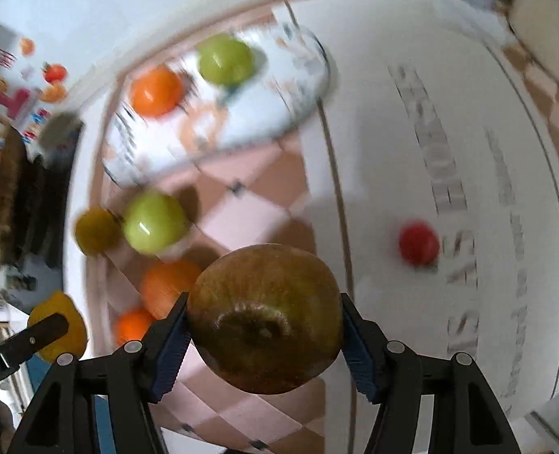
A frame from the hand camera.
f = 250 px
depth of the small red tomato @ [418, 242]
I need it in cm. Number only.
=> 14
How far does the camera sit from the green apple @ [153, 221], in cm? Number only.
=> 18
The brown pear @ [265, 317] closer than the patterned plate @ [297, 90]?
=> yes
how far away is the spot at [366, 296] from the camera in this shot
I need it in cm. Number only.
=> 17
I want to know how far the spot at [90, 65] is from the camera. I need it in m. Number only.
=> 0.29
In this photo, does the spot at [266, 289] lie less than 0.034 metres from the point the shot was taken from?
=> no
